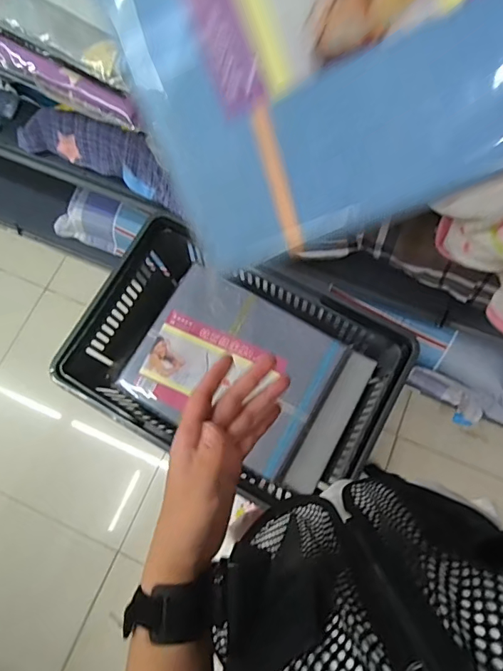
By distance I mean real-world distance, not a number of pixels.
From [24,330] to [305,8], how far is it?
1.533 metres

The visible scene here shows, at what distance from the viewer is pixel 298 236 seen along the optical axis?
23.6 cm

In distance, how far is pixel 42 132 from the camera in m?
1.002

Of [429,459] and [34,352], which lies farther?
[34,352]

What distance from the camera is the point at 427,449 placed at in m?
1.319

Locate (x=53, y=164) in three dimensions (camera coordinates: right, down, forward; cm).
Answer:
(-47.7, -41.4, 109.6)

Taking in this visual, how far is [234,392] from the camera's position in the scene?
352 mm

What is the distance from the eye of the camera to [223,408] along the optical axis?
0.349m

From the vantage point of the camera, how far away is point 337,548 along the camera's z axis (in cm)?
34.5

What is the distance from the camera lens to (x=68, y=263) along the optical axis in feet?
5.147

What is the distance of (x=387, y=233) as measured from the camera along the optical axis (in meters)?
0.844

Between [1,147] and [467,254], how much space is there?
105.9 cm

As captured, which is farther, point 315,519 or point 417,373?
point 417,373

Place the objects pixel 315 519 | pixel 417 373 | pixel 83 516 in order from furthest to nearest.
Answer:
pixel 83 516 > pixel 417 373 > pixel 315 519

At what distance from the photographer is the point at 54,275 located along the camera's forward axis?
5.148ft

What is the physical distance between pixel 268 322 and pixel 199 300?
0.121 m

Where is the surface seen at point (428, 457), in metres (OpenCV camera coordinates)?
(0.508, 0.351, 1.303)

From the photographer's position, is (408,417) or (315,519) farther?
(408,417)

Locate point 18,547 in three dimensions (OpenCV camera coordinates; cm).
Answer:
(-68.0, 61.8, 132.4)

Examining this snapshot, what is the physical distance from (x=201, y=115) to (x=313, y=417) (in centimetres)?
56.4

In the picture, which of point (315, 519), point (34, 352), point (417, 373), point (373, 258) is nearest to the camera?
point (315, 519)

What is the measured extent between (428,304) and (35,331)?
1.241 meters

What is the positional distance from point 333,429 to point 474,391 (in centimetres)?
53.9
